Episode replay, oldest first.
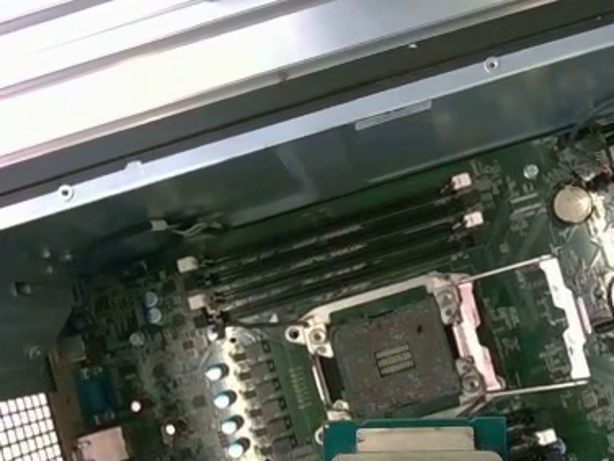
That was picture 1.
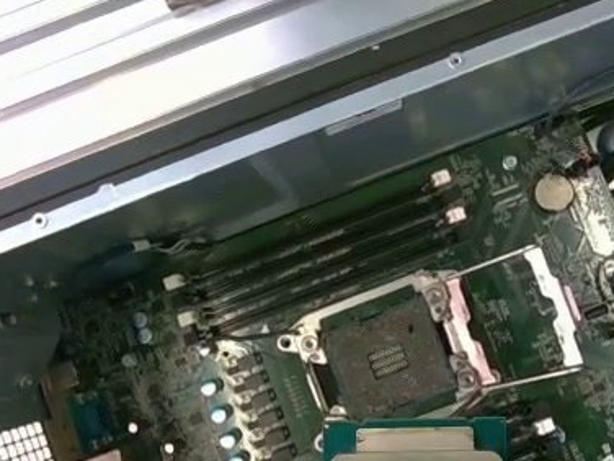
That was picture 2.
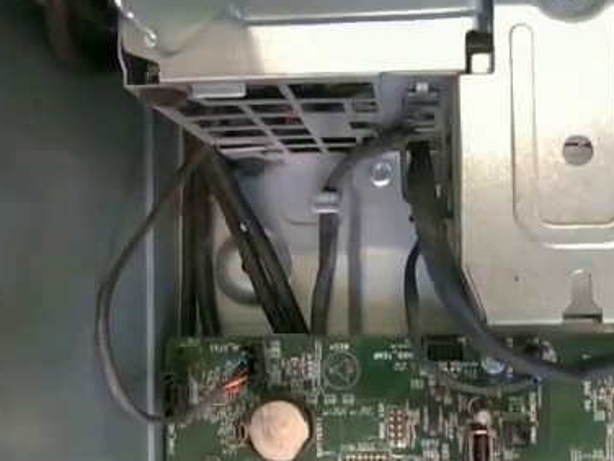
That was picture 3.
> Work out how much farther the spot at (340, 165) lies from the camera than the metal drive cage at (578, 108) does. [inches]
3.1 in
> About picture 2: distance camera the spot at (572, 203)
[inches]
13.1 in
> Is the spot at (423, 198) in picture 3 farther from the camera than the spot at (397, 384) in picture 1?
no
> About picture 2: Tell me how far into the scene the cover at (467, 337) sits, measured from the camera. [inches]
12.7 in
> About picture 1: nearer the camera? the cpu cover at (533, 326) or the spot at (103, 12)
the cpu cover at (533, 326)
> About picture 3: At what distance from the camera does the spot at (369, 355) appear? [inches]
8.4 in
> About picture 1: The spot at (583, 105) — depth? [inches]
12.0 in
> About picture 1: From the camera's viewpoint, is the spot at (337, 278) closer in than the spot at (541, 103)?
no
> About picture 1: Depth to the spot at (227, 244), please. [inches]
13.9 in
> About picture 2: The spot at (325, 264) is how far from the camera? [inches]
13.6 in
